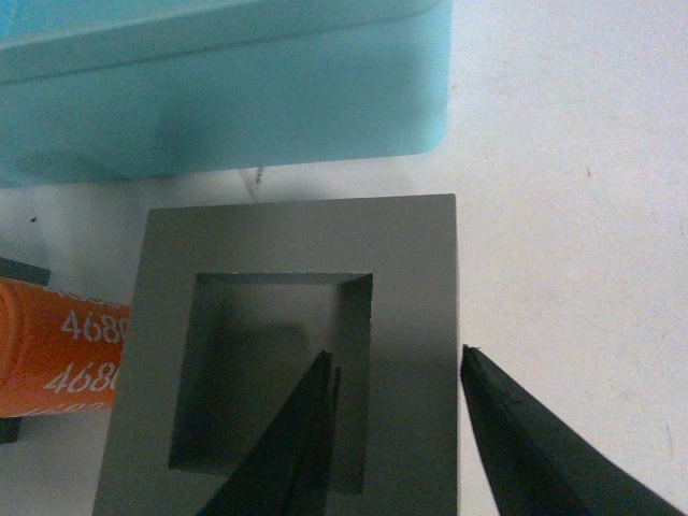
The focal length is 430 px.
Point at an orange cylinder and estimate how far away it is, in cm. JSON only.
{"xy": [60, 338], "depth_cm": 14.6}
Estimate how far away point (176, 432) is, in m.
0.11
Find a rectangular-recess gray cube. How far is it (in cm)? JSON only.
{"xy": [249, 289], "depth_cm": 12.6}
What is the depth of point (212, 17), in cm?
11.3
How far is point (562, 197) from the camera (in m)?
0.18
